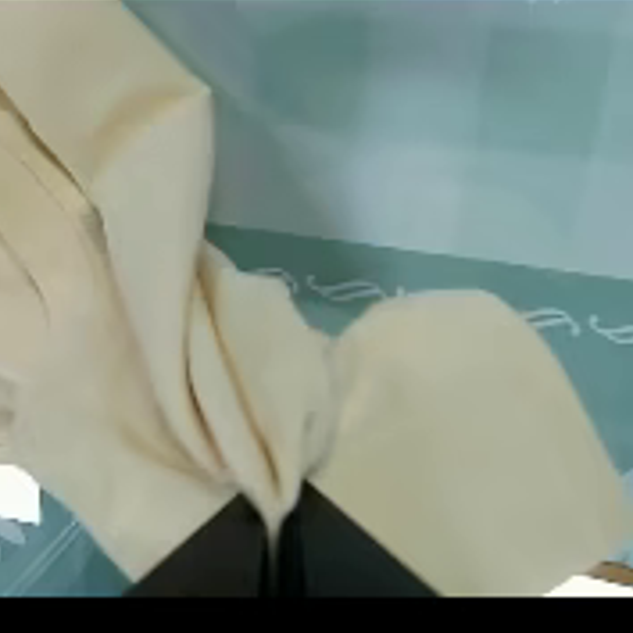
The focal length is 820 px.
### Let me know the depth of the spot at pixel <241, 219>.
(a) 13 in
(b) 9 in
(a)

### i need the depth for the spot at pixel <606, 209>
(a) 25 in
(b) 12 in
(b)

### Would you say the spot at pixel <348, 541> is behind the spot at pixel <33, 516>, depth-wise, from the camera's view?
(a) Yes
(b) No
(b)

### Depth to the spot at pixel <520, 216>, please.
(a) 12 in
(b) 6 in
(a)

### What's the camera depth reading for the spot at pixel <520, 287>?
(a) 2 in
(b) 12 in
(c) 6 in
(d) 3 in
(b)

### How far is the spot at pixel <241, 219> located from the spot at pixel <606, 209>?
(a) 5 in
(b) 11 in
(a)

### camera to the spot at pixel <337, 173> distance pls
(a) 7 in
(b) 39 in
(c) 12 in
(d) 22 in
(c)

### Measure the spot at pixel <33, 516> to the spot at pixel <520, 287>, straight line.
(a) 10 in
(b) 18 in
(c) 3 in
(d) 5 in
(a)

